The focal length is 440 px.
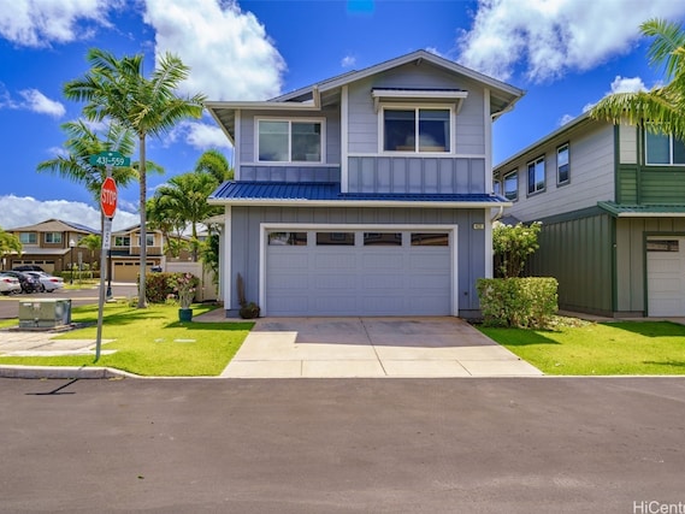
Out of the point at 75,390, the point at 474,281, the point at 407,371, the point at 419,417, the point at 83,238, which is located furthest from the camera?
the point at 83,238

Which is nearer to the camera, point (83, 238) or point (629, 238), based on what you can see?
point (629, 238)

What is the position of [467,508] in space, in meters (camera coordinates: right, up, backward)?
(0.93, -1.87, -3.23)

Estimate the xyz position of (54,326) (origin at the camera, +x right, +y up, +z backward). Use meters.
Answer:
(-6.86, -1.66, -10.47)

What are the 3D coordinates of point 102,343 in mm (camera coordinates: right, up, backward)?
(-4786, -1730, -8758)

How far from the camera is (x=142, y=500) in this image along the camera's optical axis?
10.9ft

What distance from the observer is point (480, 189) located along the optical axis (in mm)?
12633

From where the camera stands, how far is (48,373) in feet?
22.0

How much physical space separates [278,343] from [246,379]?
2438 mm

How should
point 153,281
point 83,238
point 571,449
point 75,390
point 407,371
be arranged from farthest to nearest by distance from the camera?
point 83,238
point 153,281
point 407,371
point 75,390
point 571,449

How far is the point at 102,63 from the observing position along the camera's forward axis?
14.4 m

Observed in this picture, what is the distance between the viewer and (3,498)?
3.34 m

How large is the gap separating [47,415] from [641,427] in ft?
22.1

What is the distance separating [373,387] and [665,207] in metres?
11.6

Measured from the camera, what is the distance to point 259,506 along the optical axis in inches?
128

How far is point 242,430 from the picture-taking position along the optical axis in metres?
4.70

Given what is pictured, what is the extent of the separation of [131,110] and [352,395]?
42.7 ft

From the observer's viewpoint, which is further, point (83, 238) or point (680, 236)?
point (83, 238)

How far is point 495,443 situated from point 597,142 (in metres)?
12.7

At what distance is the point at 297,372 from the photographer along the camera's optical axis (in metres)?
7.14

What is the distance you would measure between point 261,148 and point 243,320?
534 cm

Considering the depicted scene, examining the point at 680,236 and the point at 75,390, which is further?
the point at 680,236

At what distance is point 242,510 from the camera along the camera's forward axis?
3177mm
